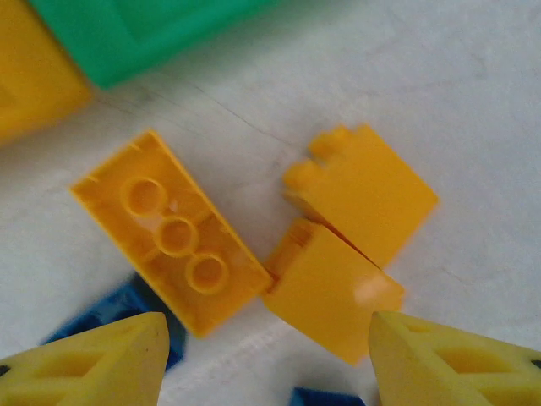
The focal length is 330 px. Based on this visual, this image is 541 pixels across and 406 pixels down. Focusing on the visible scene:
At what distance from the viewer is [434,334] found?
0.075m

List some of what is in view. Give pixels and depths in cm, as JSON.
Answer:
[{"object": "green bin", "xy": [144, 35], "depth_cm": 8.7}, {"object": "table", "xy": [465, 85], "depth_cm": 14.5}]

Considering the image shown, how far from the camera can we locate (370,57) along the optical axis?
0.137 m

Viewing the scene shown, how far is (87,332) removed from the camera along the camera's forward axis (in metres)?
0.077

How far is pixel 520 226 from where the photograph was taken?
0.154 m

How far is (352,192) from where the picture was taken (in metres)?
0.105

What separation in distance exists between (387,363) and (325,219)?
44 millimetres

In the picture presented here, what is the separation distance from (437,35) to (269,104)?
0.264 feet

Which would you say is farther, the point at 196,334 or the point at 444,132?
the point at 444,132

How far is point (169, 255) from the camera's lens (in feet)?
0.350

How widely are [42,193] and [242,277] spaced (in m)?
0.078

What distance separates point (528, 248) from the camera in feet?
0.511

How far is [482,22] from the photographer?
0.145m

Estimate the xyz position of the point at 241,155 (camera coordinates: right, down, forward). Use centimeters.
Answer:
(-0.9, -1.9, 13.0)

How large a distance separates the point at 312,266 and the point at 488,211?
10.0 centimetres

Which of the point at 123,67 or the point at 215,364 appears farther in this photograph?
the point at 215,364

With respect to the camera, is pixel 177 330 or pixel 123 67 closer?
pixel 123 67

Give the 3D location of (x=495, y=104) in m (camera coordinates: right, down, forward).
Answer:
(0.104, -0.045, 0.148)
